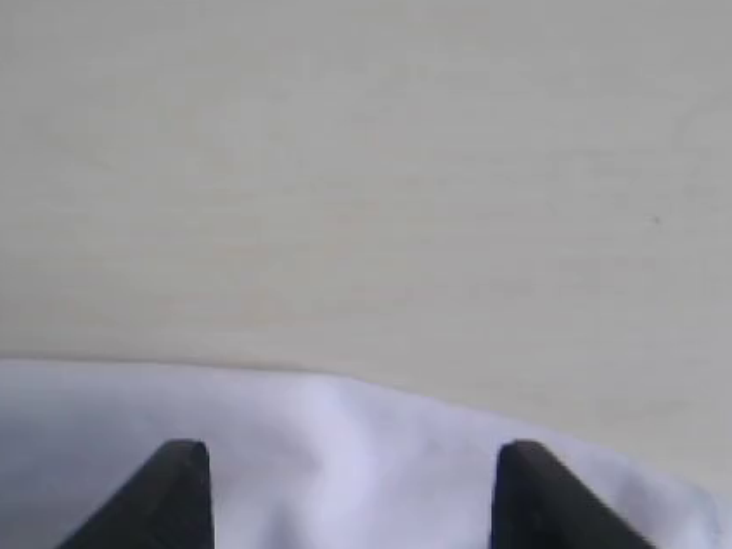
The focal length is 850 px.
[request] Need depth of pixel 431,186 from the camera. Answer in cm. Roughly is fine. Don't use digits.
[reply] Eighteen centimetres
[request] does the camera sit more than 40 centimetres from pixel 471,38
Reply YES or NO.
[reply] NO
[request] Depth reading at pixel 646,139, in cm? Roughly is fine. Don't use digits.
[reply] Eighteen centimetres
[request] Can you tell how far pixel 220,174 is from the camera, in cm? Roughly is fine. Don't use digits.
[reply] Eighteen centimetres
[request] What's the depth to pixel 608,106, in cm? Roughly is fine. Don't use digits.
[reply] Eighteen centimetres
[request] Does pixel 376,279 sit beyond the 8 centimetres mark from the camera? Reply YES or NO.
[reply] YES
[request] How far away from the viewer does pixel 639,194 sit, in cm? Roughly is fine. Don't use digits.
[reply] Eighteen centimetres
